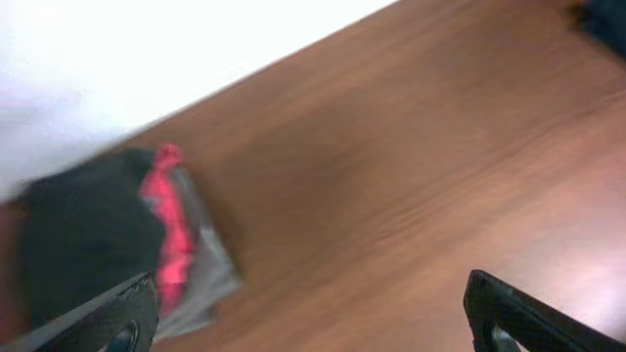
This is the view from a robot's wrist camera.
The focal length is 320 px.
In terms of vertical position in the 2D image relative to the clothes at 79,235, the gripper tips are further down.
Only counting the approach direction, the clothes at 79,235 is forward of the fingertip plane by 9.9 inches.
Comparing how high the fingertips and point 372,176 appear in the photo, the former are lower.
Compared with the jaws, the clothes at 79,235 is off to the left.
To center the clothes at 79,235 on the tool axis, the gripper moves 11.6 inches left and 6.6 inches down.
